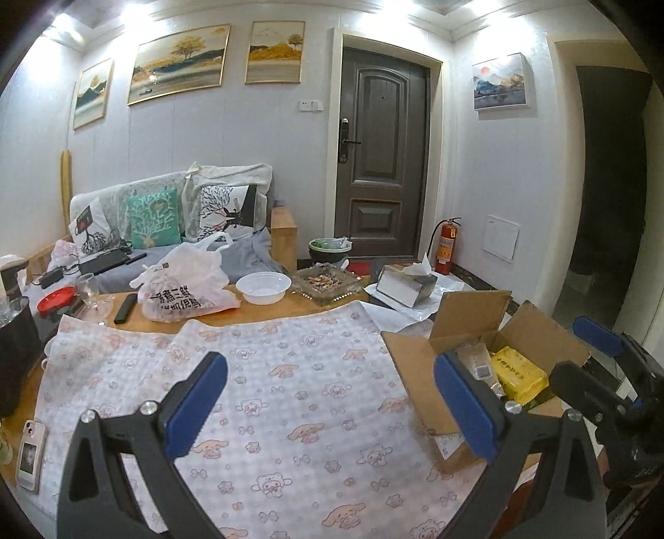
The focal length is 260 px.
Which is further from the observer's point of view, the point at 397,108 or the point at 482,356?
the point at 397,108

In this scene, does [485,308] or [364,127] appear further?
[364,127]

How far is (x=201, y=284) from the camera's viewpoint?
489 millimetres

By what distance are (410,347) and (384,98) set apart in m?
2.29

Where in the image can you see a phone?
(30, 454)

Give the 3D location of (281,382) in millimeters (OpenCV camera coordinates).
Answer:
(-81, 165, 388)

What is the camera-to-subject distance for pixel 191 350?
16.80 inches

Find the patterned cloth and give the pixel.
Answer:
(291, 394)

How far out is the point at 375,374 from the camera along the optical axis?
414 mm

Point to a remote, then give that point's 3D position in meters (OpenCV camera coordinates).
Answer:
[125, 309], at (-0.556, 0.077, 0.516)

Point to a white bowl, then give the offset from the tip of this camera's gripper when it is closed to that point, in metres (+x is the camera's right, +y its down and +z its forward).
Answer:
(264, 287), offset (-0.171, -0.018, 0.505)

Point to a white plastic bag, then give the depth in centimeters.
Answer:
(187,286), 46.1 centimeters

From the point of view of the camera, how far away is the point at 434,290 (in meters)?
0.66

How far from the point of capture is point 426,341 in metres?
0.31

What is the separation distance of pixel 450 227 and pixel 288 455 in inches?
82.72

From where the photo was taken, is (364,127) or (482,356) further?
(364,127)

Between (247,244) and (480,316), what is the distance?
4.344ft

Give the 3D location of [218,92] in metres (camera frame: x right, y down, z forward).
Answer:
(-0.813, -1.357, 1.315)

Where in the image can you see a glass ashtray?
[326, 284]

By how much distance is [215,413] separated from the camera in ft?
1.02

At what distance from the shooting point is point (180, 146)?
1411 millimetres

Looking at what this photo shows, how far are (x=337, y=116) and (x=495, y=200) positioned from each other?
134.2 centimetres

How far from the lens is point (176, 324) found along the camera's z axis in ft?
1.65
